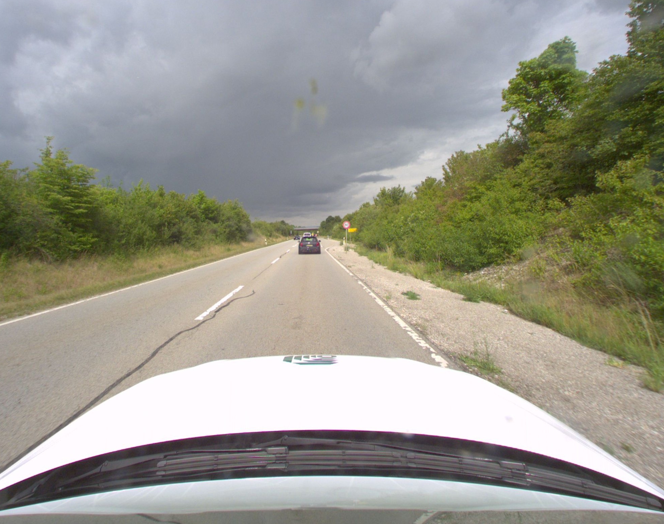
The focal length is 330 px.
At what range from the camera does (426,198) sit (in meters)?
23.0

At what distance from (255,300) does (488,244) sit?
7991 mm

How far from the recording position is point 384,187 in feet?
175

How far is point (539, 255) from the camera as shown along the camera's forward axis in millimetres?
9932

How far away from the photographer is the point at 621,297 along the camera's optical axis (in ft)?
20.7

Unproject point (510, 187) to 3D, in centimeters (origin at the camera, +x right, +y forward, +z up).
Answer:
(758, 1453, 319)

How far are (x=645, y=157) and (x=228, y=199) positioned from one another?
45554 millimetres

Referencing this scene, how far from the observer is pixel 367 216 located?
44191 millimetres

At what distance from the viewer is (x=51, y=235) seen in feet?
39.6

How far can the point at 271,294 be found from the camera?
839 centimetres

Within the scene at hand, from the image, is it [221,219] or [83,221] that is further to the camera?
[221,219]

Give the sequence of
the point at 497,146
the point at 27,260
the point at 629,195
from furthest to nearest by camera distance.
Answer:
the point at 497,146 > the point at 27,260 > the point at 629,195

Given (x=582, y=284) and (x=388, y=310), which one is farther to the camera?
(x=582, y=284)

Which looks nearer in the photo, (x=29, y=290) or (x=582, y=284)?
(x=582, y=284)

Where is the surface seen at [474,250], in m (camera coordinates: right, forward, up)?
(4.81, 11.72, 0.44)

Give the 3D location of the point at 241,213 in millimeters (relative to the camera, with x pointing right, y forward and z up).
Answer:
(-13569, 47116, 7103)

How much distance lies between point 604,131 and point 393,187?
4098 cm

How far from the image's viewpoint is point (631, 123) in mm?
9015

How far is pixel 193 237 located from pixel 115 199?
8165 mm

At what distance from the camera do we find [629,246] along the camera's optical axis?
21.0 feet

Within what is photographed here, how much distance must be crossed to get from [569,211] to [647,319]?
5155 mm

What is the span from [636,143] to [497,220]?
3.78 m

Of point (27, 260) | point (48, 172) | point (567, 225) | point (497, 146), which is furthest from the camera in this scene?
point (497, 146)
